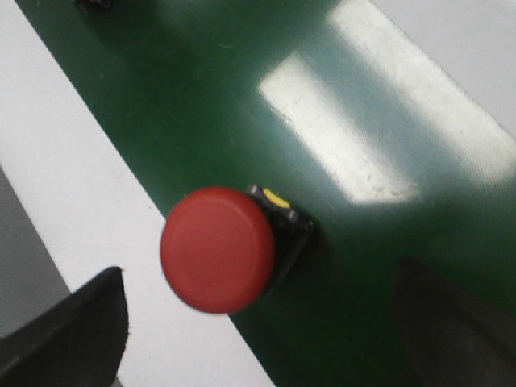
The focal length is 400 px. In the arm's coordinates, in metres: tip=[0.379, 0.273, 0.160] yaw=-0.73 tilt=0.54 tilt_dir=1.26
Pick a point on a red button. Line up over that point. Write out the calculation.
Red button: pixel (218, 239)
Where the gripper would land: (265, 293)
Error right in the picture ≈ -0.013 m
Error up in the picture ≈ 0.016 m
Picture right, in the arm's axes = (cos(yaw), sin(yaw)) = (cos(-0.73), sin(-0.73)) = (0.745, -0.667)
Picture up, in the arm's axes = (-sin(yaw), cos(yaw)) = (0.667, 0.745)
Move = error right × picture right + error up × picture up = -0.013 × (0.745, -0.667) + 0.016 × (0.667, 0.745) = (0.001, 0.021) m
New position = tip + move = (0.379, 0.273) + (0.001, 0.021) = (0.380, 0.294) m
Distance to move = √(0.001² + 0.021²) = 0.021 m
Lined up already (within 0.02 m)? 0.021 ≥ 0.02, so no
